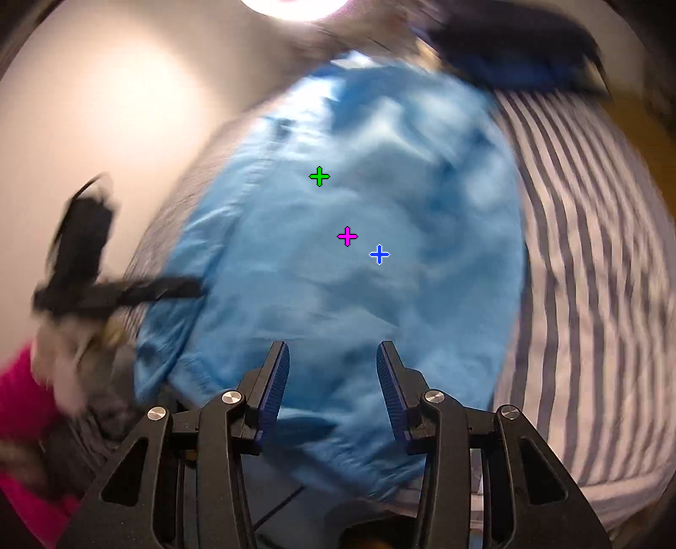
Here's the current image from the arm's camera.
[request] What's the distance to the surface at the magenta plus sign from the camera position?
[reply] Approx. 23.8 cm.
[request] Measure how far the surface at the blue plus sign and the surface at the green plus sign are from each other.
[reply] Approx. 15.1 cm.
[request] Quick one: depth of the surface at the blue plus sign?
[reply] Approx. 21.4 cm.
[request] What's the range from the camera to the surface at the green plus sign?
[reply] Approx. 30.6 cm.
